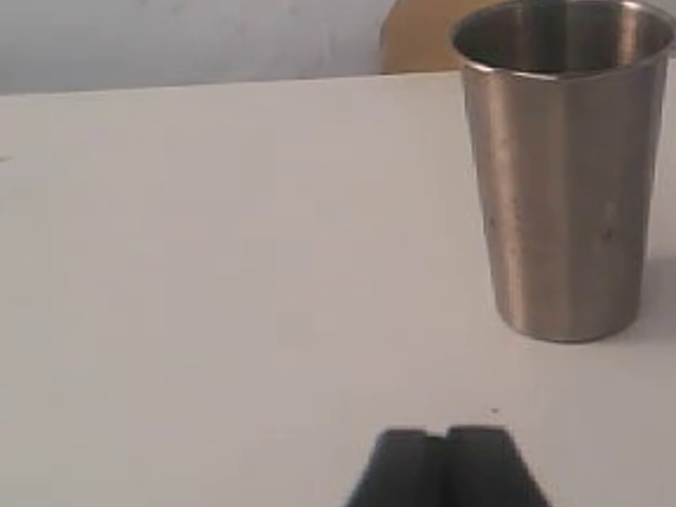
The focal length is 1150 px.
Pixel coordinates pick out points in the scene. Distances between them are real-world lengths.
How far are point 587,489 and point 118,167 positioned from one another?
355mm

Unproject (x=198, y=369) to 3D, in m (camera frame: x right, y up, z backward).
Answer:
(-0.056, -0.047, -0.480)

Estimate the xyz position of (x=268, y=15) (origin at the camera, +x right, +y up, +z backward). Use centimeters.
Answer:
(-4.6, 15.9, -76.6)

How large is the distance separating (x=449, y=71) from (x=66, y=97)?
0.246 m

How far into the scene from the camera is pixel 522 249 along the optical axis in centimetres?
44.8

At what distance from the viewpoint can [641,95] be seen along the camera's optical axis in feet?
1.338

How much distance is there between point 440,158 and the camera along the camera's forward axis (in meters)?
0.630

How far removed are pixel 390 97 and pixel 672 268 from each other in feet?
0.840

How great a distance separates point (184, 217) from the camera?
1.960 feet

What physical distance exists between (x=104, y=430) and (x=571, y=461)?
176mm

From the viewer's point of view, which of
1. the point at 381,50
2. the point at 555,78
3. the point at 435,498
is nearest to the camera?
the point at 435,498

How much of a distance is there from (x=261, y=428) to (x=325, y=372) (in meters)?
0.040

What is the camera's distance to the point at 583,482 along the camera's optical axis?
399 millimetres

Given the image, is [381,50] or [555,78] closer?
[555,78]

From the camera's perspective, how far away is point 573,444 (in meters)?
0.416

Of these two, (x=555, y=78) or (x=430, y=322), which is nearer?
(x=555, y=78)

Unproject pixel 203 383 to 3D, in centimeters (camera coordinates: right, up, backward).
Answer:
(-5.3, -5.2, -47.1)

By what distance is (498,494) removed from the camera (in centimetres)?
10.1

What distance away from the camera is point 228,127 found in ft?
2.263

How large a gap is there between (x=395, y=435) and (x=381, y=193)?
8.08 inches

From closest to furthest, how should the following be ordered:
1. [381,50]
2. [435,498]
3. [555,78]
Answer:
[435,498] < [555,78] < [381,50]

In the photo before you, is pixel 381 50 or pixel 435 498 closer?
pixel 435 498

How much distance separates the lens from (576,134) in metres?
0.407
